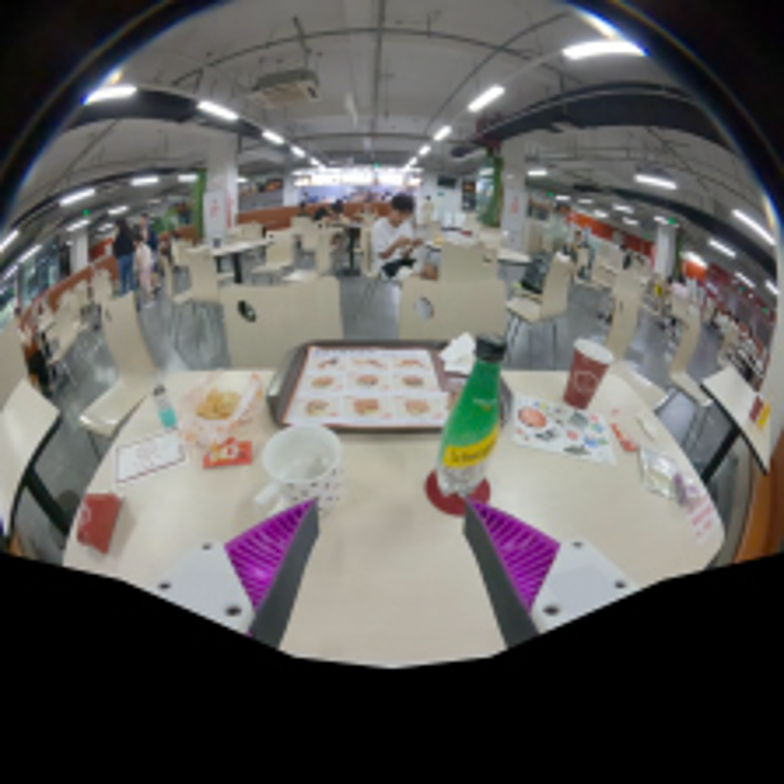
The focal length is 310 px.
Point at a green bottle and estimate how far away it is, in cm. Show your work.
Location: (474, 421)
Edges: (451, 408), (498, 424)
Size in the image = √((498 − 451)² + (424 − 408)²) = 50 px
Physical size ≈ 4.5 cm
Depth = focal length × physical size / size in the image = 310 × 4.5 / 50 = 27.9 cm
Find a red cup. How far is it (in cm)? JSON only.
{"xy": [586, 372], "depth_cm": 49.2}
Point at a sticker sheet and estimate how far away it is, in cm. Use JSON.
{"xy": [561, 432], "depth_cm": 48.2}
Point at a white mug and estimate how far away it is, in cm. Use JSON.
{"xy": [306, 460], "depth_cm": 36.9}
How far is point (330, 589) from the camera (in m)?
0.265
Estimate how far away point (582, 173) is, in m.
4.231
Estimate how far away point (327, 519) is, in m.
0.341
